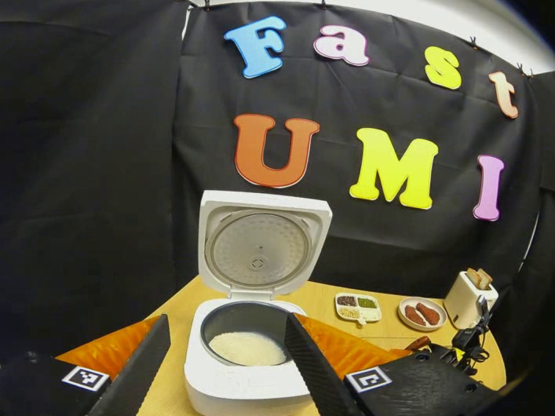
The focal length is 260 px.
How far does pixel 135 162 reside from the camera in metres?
0.737

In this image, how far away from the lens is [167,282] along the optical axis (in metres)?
0.941

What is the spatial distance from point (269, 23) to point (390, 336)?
132.2 cm

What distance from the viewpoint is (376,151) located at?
33.18 inches

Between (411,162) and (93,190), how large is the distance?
3.583ft

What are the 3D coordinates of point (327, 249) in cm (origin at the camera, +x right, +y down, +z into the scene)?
(19.2, 17.7, 91.8)

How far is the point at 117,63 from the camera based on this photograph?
567 millimetres

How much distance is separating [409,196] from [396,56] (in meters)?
0.630

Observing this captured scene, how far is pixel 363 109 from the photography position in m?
0.821

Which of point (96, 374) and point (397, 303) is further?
point (397, 303)

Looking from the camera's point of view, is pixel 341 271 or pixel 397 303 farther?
pixel 341 271

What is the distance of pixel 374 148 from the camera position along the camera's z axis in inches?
33.13

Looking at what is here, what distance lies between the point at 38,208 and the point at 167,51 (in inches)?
31.81

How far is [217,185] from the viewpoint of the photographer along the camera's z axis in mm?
935

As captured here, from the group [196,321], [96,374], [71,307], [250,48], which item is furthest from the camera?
[250,48]

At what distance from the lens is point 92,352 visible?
0.071 meters

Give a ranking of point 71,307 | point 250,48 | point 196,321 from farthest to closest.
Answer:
1. point 250,48
2. point 71,307
3. point 196,321

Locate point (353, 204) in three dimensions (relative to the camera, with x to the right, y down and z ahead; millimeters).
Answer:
(279, -15, 885)

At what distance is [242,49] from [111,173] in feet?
2.463

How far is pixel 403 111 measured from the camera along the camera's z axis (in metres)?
0.796

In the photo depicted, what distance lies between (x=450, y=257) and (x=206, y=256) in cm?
95.5

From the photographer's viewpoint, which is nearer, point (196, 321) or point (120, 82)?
point (196, 321)

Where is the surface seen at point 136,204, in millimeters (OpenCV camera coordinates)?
(-486, -15, 767)
